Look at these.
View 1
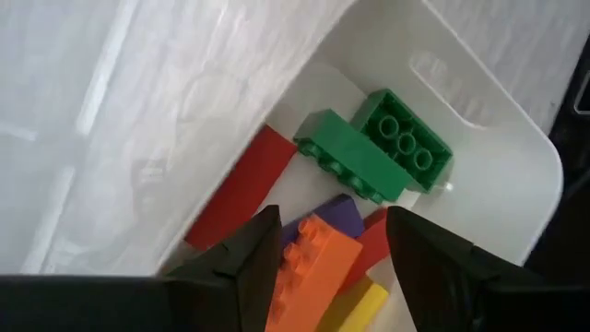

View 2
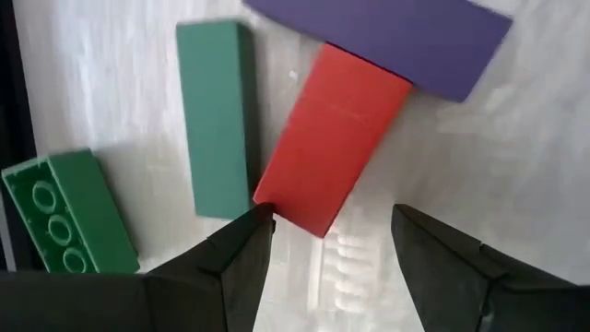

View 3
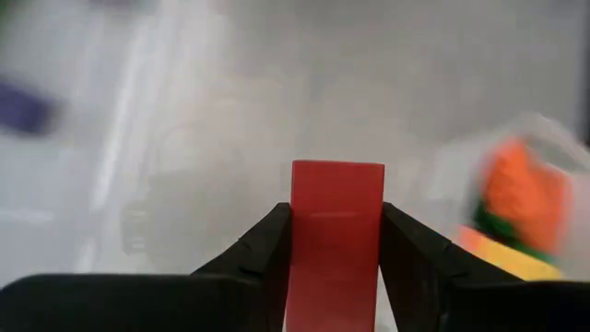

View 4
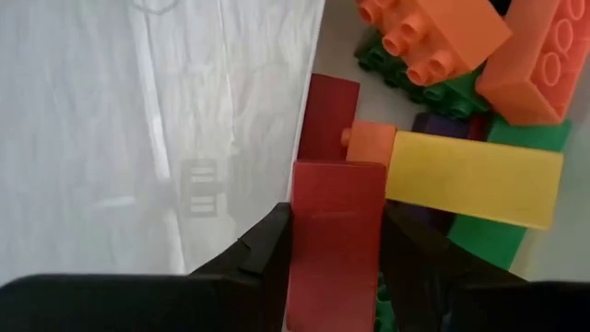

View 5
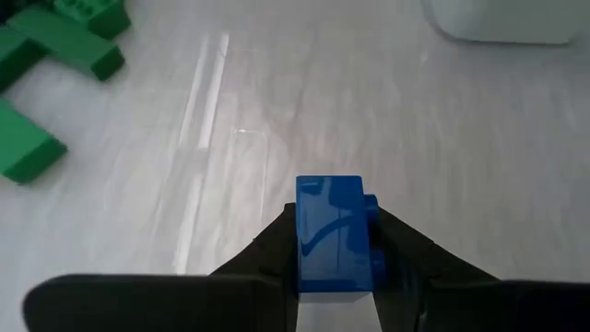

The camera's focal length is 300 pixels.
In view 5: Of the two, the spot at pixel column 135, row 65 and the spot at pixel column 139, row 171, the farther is the spot at pixel column 135, row 65.
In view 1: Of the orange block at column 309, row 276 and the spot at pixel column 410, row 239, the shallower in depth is the spot at pixel column 410, row 239.
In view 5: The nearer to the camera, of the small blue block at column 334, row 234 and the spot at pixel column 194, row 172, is the small blue block at column 334, row 234.
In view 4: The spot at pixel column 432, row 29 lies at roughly four inches from the camera.
